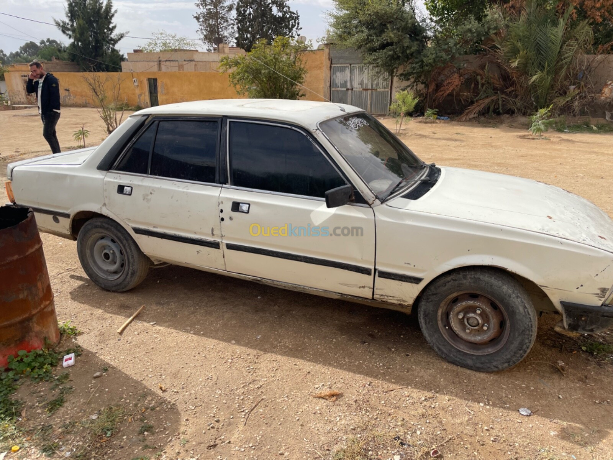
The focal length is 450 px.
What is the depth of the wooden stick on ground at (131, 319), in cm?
359.7
